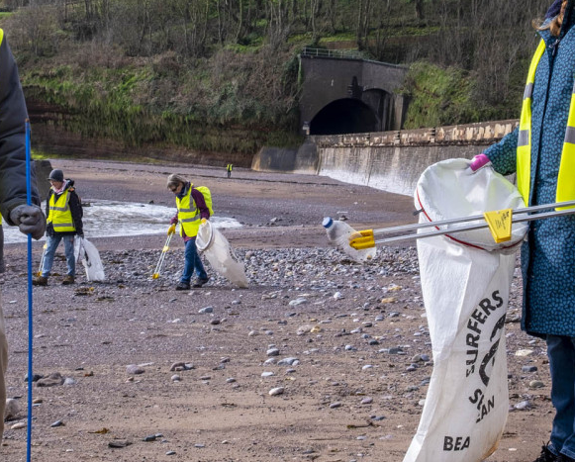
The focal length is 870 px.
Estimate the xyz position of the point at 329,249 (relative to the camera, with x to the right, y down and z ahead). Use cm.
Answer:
(74, 33, 1564)

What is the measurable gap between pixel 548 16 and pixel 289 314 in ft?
17.2

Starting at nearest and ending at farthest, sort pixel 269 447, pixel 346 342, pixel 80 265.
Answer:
pixel 269 447
pixel 346 342
pixel 80 265

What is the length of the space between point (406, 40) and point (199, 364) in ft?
162

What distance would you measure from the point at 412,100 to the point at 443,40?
16.4 feet

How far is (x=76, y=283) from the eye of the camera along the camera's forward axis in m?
11.9

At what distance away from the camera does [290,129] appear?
51.1m

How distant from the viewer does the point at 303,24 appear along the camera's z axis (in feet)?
185

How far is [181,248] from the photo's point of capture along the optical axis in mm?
16864

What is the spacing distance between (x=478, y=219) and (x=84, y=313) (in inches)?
256

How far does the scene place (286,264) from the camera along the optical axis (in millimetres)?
13188

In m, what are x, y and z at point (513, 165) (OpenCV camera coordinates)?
(0.96, -0.28, 3.79)

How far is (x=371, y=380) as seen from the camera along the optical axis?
529cm

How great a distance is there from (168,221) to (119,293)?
1404 cm

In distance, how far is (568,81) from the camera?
10.8ft

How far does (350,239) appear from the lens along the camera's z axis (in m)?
3.27

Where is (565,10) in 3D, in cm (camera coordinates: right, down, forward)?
(104, -83, 335)

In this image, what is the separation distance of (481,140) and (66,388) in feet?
82.5

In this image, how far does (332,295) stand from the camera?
9400 millimetres

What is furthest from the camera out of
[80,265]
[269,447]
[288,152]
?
[288,152]

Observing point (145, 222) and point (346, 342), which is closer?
point (346, 342)

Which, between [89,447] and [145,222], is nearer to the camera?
[89,447]

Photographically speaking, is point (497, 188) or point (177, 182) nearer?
point (497, 188)
